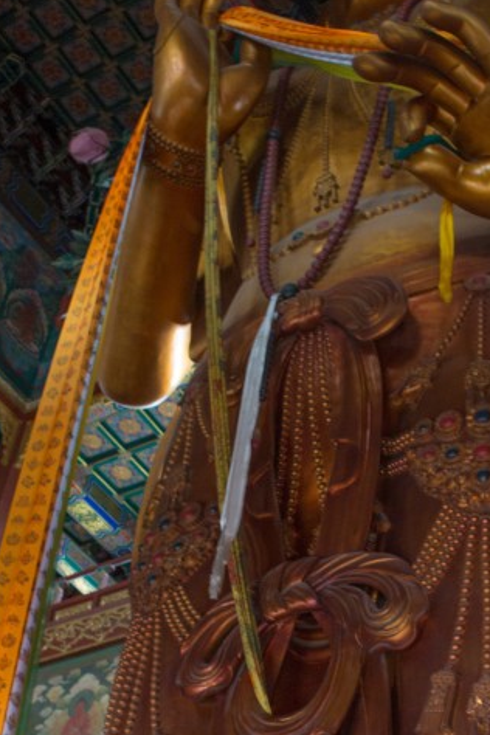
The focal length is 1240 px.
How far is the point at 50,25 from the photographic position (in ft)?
18.4

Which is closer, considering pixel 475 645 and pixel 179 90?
pixel 475 645

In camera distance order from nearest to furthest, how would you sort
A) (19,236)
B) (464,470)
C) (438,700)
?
(438,700) < (464,470) < (19,236)

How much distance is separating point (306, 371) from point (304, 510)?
24cm

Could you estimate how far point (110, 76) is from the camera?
5.62 metres

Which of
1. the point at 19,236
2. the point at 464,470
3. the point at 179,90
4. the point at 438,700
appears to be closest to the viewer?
the point at 438,700

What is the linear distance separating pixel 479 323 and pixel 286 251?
50 centimetres

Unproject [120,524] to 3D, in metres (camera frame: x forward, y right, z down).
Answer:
(7.52, -0.75, 0.95)

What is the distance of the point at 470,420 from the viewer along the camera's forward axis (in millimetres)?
1863

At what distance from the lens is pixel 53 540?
188cm

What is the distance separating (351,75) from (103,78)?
3592mm

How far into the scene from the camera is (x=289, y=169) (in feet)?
8.59

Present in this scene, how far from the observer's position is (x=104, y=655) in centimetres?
537

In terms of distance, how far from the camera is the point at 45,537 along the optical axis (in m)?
1.88

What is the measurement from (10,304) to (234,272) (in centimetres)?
421

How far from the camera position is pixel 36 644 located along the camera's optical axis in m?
1.76

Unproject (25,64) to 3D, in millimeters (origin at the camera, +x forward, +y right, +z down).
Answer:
(5723, -952, -1312)

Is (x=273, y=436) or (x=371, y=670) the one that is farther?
(x=273, y=436)

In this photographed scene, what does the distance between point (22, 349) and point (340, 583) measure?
5.09 meters

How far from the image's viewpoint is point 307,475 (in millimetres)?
2019

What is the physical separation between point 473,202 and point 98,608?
3953 millimetres

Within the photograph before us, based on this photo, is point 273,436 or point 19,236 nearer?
point 273,436

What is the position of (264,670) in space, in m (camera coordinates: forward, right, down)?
(1.71, 0.03, 0.42)
